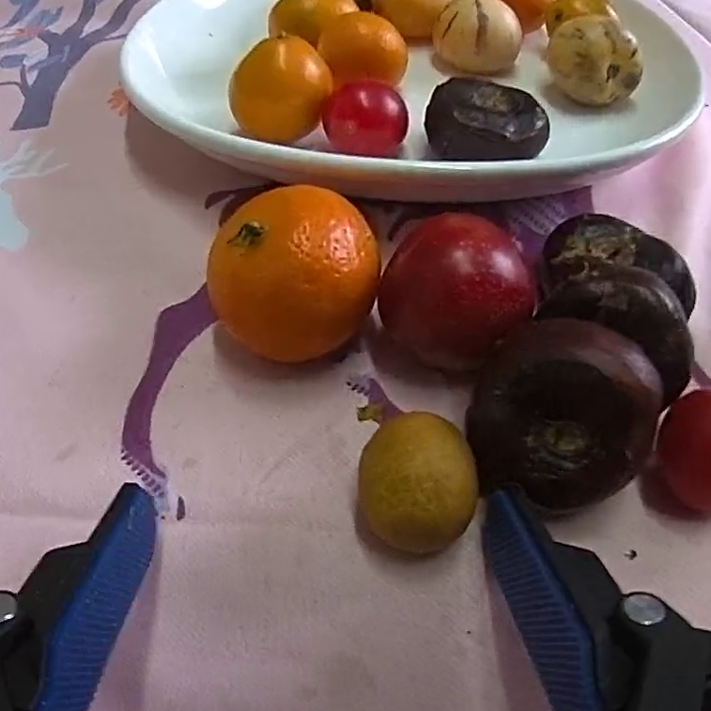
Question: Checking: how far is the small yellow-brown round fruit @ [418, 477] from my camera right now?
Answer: Approximately 10.8 cm

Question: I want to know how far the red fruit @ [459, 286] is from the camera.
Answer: Approximately 12.8 cm

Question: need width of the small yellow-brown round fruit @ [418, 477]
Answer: Approximately 2.4 cm

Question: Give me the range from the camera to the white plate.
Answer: Approximately 24.3 cm

